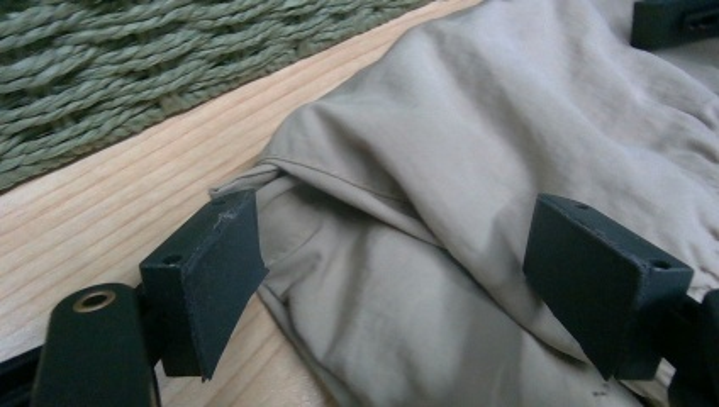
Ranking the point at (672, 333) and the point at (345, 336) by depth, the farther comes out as the point at (345, 336).
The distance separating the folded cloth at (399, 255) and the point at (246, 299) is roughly 3.9 cm.
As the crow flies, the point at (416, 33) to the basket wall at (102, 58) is 8.9 cm.
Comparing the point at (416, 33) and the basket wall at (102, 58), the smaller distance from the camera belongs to the basket wall at (102, 58).
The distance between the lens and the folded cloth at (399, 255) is 9.1 cm.
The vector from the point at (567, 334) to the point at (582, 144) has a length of 4.9 cm.
